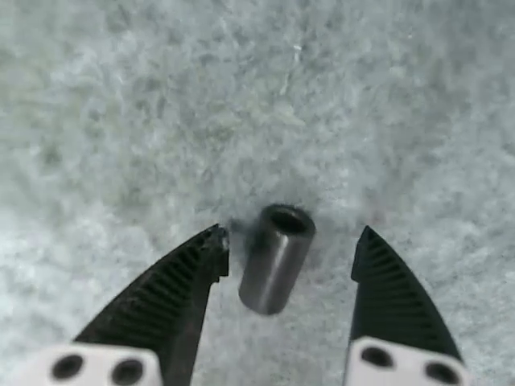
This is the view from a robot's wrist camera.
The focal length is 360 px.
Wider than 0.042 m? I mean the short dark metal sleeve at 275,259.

Nope

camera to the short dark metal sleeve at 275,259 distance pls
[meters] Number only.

0.112

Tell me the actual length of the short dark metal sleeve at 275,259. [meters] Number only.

0.038

